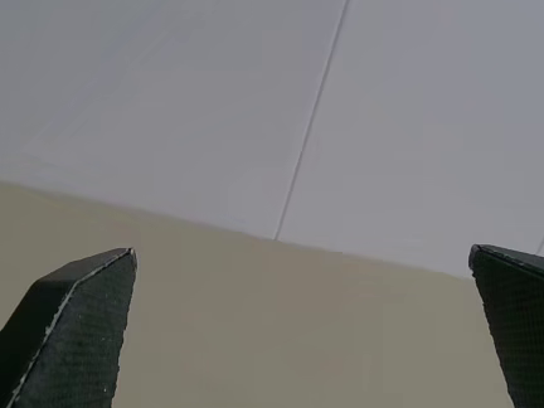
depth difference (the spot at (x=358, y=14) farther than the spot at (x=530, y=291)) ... 20.5 in.
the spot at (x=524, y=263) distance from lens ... 3.3 in.
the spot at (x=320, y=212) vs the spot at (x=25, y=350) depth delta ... 24.9 in.
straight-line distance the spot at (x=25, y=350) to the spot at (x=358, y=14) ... 24.0 in.
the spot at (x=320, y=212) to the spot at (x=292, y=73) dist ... 7.6 in.
